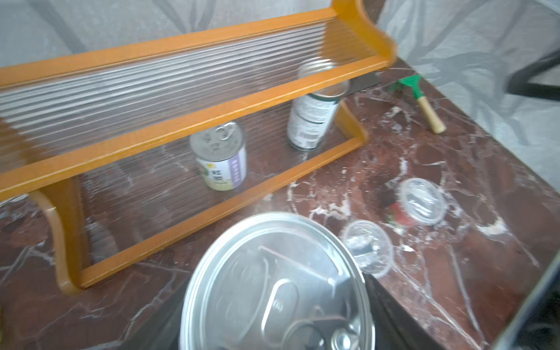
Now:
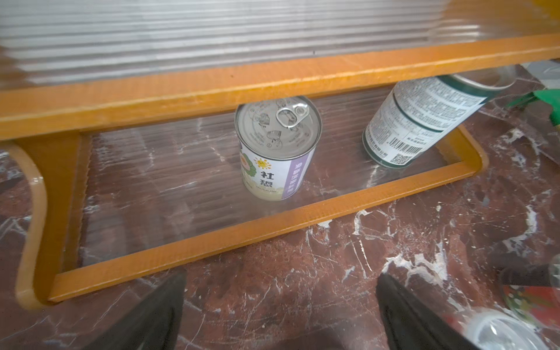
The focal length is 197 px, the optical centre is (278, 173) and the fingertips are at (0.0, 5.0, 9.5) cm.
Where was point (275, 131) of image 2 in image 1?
[215, 143]
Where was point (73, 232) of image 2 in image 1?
[83, 244]
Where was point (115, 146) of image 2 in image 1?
[98, 178]
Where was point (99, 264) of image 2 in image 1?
[110, 258]
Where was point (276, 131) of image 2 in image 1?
[215, 143]
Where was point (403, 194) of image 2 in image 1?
[315, 166]
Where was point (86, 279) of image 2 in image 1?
[103, 268]
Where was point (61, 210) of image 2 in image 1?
[71, 229]
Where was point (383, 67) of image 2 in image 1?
[258, 102]
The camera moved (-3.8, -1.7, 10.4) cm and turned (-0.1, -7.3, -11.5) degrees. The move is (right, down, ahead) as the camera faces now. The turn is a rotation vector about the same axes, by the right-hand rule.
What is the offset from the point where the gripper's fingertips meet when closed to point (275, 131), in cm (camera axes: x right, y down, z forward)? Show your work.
Same point in image 1: (215, 143)
Lens distortion: small
With the camera's turn undone = (215, 143) rotated by (0.1, 7.3, 11.5) degrees = (249, 134)
Parallax in x = 249 − 275 = -26 px
Pixels from centre = 249 − 278 = -29 px
Depth = (focal length × move right − pixels from centre × move ahead) / parallax = (197 × (-3.8) − (-29) × 10.4) / (-26) = (-748.6 − (-301.6)) / (-26) = -447 / (-26) = 17.2 cm
Right of the camera ≈ -0.3 cm
Down from the camera ≈ -3.5 cm
Offset = (right, down, depth) − fingertips = (-0.3, -3.5, 17.2) − (0.0, 5.0, 9.5) = (-0.3, -8.5, 7.7) cm
Between the fingers? no
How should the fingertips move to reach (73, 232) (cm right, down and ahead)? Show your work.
Same point in image 1: (83, 244)
Lens distortion: small
With the camera's turn undone = (83, 244) rotated by (0.1, 7.3, 11.5) degrees = (119, 202)
Parallax in x = 119 − 73 = 46 px
Pixels from centre = 119 − 278 = -159 px
Depth = (focal length × move right − pixels from centre × move ahead) / parallax = (197 × (-3.8) − (-159) × 10.4) / 46 = (-748.6 − (-1653.6)) / 46 = 905 / 46 = 19.7 cm
Right of the camera ≈ -20.6 cm
Down from the camera ≈ 5.5 cm
Offset = (right, down, depth) − fingertips = (-20.6, 5.5, 19.7) − (0.0, 5.0, 9.5) = (-20.6, 0.5, 10.2) cm
Between the fingers? no
